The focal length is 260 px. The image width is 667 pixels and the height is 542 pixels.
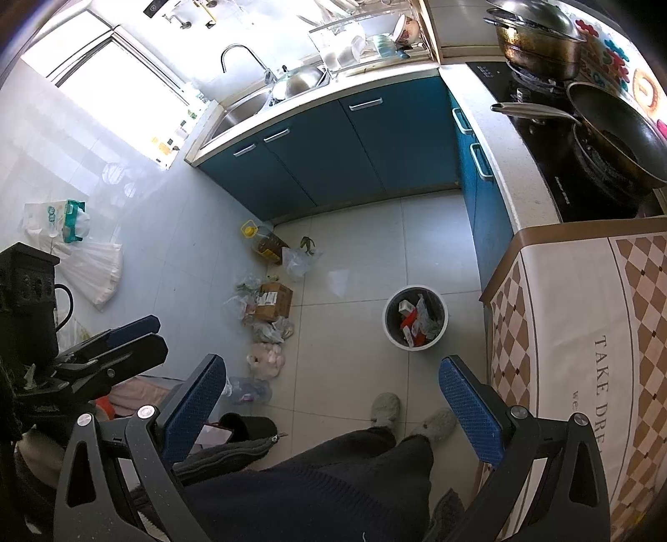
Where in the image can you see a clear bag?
(298, 261)

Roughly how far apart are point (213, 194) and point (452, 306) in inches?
53.62

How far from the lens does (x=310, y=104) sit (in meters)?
0.831

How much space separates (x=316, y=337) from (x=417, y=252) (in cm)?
68.6

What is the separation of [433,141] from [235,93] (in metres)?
1.198

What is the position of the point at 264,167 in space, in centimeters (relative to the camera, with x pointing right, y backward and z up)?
(-33.8, -118.1, 57.1)

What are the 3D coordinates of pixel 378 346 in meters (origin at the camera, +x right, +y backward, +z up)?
(0.222, -1.175, -0.311)

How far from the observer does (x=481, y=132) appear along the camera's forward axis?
0.463m

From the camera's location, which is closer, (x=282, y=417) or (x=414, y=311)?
(x=414, y=311)

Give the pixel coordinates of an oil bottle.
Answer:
(265, 244)

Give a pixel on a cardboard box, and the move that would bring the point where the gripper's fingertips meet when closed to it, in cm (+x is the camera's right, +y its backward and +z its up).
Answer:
(273, 302), offset (-31.2, -122.2, -8.2)

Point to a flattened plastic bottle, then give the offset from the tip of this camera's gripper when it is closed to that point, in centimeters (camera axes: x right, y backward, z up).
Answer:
[248, 390], offset (-43.6, -108.1, -53.7)

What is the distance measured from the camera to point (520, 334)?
0.359 m

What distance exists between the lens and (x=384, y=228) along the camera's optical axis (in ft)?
4.559

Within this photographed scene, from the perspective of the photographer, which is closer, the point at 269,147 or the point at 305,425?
the point at 269,147

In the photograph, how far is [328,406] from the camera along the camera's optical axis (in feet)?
3.829

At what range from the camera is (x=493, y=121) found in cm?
45.5

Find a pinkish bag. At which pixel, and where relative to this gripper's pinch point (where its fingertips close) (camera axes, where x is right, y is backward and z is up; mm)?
(267, 359), offset (-353, -1202, -392)

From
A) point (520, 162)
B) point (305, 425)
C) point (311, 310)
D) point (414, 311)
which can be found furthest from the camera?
point (311, 310)

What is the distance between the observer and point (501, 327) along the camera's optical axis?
0.492 meters

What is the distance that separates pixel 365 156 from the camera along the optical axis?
110.0 cm

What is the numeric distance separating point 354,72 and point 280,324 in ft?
4.137
